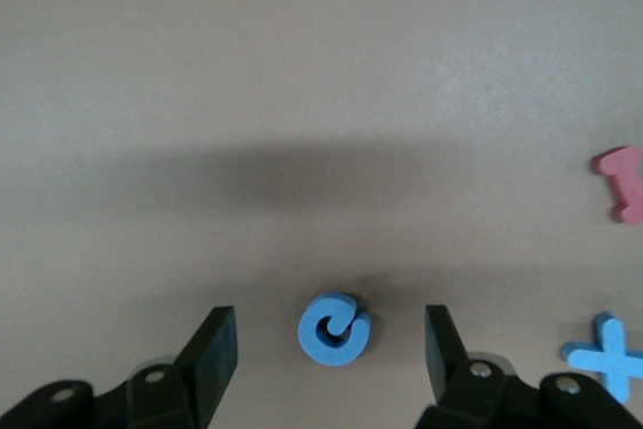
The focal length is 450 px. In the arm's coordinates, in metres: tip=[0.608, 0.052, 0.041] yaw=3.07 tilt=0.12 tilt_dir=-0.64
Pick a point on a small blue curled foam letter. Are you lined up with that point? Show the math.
Small blue curled foam letter: at (325, 339)
Spot straight below the gripper: (345, 284)
Gap right in the picture ~ -0.009 m
Gap up in the picture ~ -0.023 m
Picture right, in the arm's axes = (cos(yaw), sin(yaw)) = (cos(3.07), sin(3.07)) = (-0.997, 0.072)
Picture up, in the arm's axes = (-sin(yaw), cos(yaw)) = (-0.072, -0.997)
Move = gap right * picture right + gap up * picture up = -0.009 * (-0.997, 0.072) + (-0.023) * (-0.072, -0.997) = (0.011, 0.022) m
Target = tip + move = (0.608, 0.052) + (0.011, 0.022) = (0.619, 0.074) m
Length of the move = sqrt(0.011**2 + 0.022**2) = 0.025 m
Lined up (within 0.02 m)? 0.025 >= 0.02, so no
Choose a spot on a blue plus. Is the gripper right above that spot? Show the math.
Blue plus: at (617, 364)
Spot straight below the gripper: (345, 284)
Gap right in the picture ~ 0.117 m
Gap up in the picture ~ -0.031 m
Picture right, in the arm's axes = (cos(yaw), sin(yaw)) = (cos(3.07), sin(3.07)) = (-0.997, 0.072)
Picture up, in the arm's axes = (-sin(yaw), cos(yaw)) = (-0.072, -0.997)
Move = gap right * picture right + gap up * picture up = 0.117 * (-0.997, 0.072) + (-0.031) * (-0.072, -0.997) = (-0.114, 0.039) m
Target = tip + move = (0.608, 0.052) + (-0.114, 0.039) = (0.494, 0.091) m
Length of the move = sqrt((-0.114)**2 + 0.039**2) = 0.120 m
Lined up (within 0.02 m)? 0.120 >= 0.02, so no
